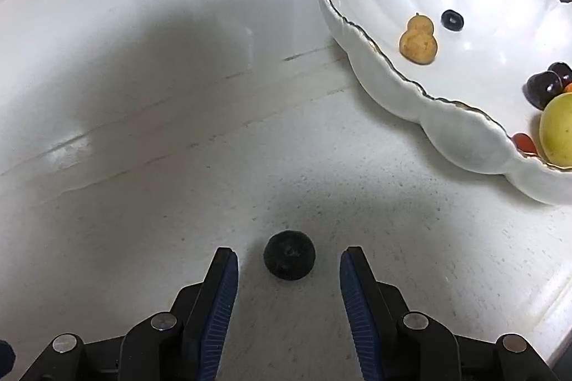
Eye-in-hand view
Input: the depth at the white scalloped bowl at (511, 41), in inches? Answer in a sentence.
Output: The estimated depth of the white scalloped bowl at (511, 41) from the camera is 10 in.
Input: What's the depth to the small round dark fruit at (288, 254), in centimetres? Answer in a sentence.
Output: From where the picture was taken, the small round dark fruit at (288, 254) is about 14 cm away.
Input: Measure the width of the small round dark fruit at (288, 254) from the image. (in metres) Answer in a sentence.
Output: The small round dark fruit at (288, 254) is approximately 0.02 m in width.
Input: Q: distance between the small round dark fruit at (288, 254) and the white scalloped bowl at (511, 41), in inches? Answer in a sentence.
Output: The real-world distance between the small round dark fruit at (288, 254) and the white scalloped bowl at (511, 41) is approximately 11 in.
